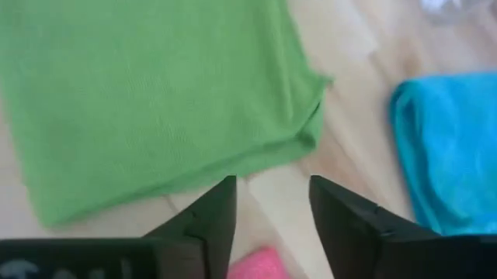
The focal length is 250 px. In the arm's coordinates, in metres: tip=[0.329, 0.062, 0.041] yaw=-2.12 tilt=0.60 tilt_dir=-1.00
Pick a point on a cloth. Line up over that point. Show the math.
Cloth: at (163, 90)
Going straight down, the gripper lands at: (240, 183)
Gap right in the picture ≈ -0.051 m
Gap up in the picture ≈ 0.058 m
Picture right, in the arm's axes = (cos(yaw), sin(yaw)) = (cos(-2.12), sin(-2.12)) = (-0.522, -0.853)
Picture up, in the arm's axes = (-sin(yaw), cos(yaw)) = (0.853, -0.522)
Move = gap right · picture right + gap up · picture up = -0.051 · (-0.522, -0.853) + 0.058 · (0.853, -0.522) = (0.076, 0.013) m
New position = tip + move = (0.329, 0.062) + (0.076, 0.013) = (0.405, 0.075) m
Length of the move = √(0.076² + 0.013²) = 0.077 m
Lined up before the move (within 0.02 m)? 0.077 ≥ 0.02, so no
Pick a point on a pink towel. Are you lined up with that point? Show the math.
Pink towel: at (261, 266)
Going straight down, the gripper lands at: (240, 183)
Gap right in the picture ≈ 0.012 m
Gap up in the picture ≈ -0.051 m
Picture right, in the arm's axes = (cos(yaw), sin(yaw)) = (cos(-2.12), sin(-2.12)) = (-0.522, -0.853)
Picture up, in the arm's axes = (-sin(yaw), cos(yaw)) = (0.853, -0.522)
Move = gap right · picture right + gap up · picture up = 0.012 · (-0.522, -0.853) + (-0.051) · (0.853, -0.522) = (-0.050, 0.016) m
New position = tip + move = (0.329, 0.062) + (-0.050, 0.016) = (0.279, 0.078) m
Length of the move = √((-0.050)² + 0.016²) = 0.052 m
Lined up (within 0.02 m)? 0.052 ≥ 0.02, so no
